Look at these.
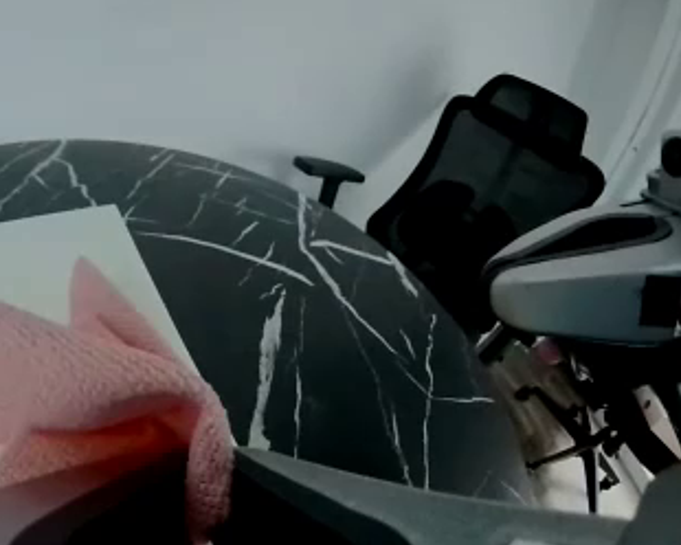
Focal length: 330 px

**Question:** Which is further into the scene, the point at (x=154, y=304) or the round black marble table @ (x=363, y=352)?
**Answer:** The round black marble table @ (x=363, y=352).

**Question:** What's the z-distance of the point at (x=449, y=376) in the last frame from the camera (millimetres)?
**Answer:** 301 mm.

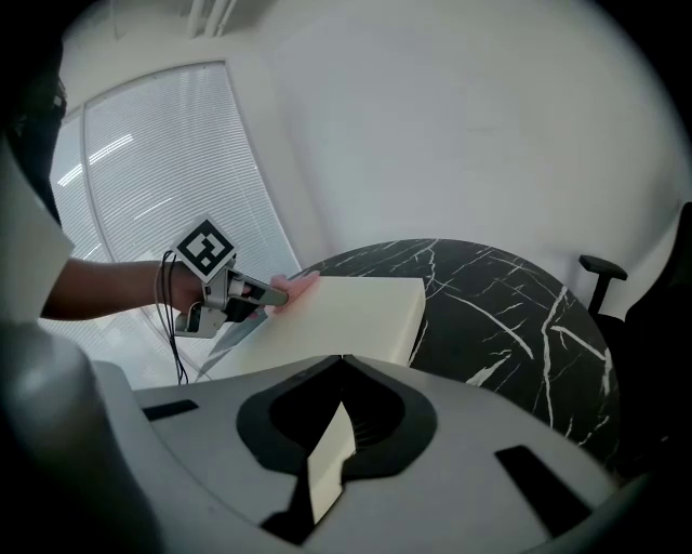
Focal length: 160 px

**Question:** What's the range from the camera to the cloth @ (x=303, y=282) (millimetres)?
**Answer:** 327 mm.

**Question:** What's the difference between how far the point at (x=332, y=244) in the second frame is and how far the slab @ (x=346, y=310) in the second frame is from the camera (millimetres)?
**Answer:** 1086 mm.

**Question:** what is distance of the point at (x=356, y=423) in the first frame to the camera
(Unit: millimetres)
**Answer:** 225 mm.

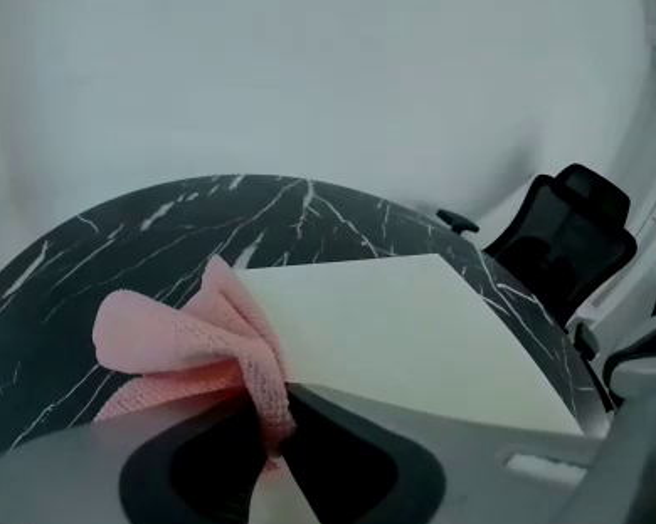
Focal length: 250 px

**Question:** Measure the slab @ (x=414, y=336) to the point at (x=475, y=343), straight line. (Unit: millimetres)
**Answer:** 59 mm.

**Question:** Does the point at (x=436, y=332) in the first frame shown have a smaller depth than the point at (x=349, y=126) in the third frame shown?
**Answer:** Yes.

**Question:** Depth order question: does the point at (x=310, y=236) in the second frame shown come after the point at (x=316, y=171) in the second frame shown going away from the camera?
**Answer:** Yes.

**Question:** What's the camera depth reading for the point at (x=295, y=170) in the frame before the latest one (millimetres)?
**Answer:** 1088 mm.

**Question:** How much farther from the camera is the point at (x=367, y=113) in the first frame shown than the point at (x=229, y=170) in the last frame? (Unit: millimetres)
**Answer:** 291 mm.

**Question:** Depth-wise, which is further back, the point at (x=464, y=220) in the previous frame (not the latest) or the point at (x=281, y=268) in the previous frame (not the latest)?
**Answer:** The point at (x=281, y=268) in the previous frame (not the latest).

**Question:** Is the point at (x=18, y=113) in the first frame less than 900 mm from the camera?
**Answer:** Yes.

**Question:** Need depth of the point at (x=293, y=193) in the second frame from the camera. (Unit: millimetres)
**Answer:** 1132 mm.

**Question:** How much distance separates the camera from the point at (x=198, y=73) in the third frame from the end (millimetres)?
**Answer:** 623 mm.

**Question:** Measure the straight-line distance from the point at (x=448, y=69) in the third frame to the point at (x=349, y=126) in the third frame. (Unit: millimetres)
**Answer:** 372 mm.

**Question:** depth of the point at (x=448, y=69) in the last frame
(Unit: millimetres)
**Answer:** 652 mm.

